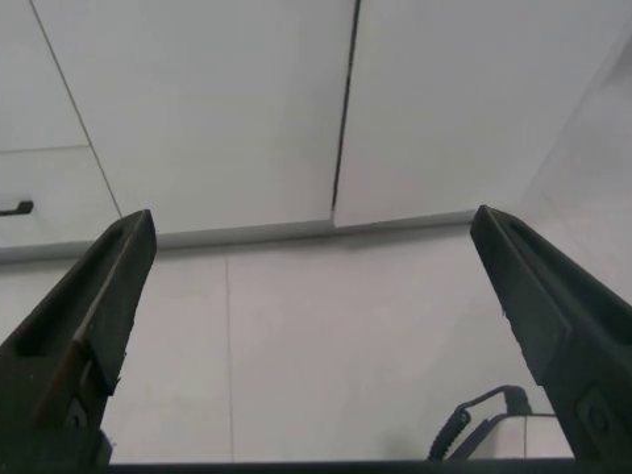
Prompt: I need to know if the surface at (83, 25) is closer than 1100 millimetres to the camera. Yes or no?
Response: Yes

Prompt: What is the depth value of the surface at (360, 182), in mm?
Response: 813 millimetres

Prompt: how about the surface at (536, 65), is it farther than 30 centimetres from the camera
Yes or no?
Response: Yes

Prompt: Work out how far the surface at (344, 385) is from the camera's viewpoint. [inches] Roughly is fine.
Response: 30 inches

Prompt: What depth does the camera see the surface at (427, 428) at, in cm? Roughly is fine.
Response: 72 centimetres

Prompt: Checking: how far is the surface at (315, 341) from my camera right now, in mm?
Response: 809 millimetres

